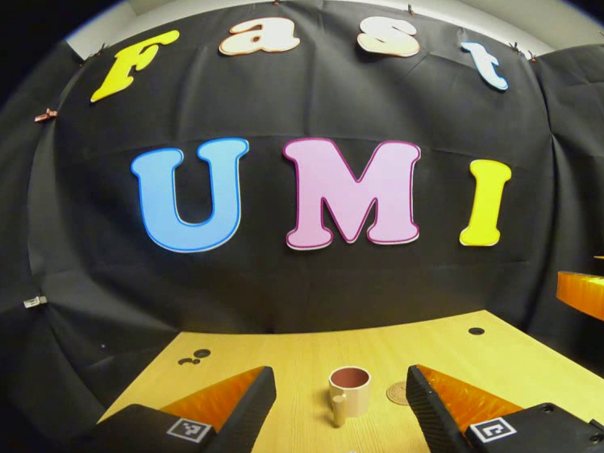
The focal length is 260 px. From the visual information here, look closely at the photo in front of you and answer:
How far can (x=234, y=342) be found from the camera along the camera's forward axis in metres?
0.74

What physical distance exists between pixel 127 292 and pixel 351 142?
0.85 m

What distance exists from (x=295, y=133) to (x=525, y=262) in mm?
962

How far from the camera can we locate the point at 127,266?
26.56 inches

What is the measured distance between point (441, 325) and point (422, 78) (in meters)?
0.93

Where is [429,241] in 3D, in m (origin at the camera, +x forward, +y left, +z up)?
(0.696, -0.375, -0.043)

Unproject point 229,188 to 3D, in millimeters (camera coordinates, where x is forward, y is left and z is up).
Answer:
(648, 189, 115)

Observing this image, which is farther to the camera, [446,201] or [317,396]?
[446,201]

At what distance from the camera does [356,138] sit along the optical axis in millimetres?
630

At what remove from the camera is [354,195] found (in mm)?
663

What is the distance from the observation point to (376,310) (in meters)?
0.75

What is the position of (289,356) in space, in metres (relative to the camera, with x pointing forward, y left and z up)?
(0.649, 0.049, -0.415)

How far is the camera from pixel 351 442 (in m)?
0.31

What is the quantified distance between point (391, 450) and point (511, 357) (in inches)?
19.46

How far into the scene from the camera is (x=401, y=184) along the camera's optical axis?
0.66 metres

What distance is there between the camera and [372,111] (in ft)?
2.02

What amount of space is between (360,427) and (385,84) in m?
0.95

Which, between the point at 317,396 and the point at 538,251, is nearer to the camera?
the point at 317,396

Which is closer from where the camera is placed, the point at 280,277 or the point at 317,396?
the point at 317,396

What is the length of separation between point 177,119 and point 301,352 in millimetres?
830

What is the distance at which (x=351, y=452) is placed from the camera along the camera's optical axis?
0.28 meters
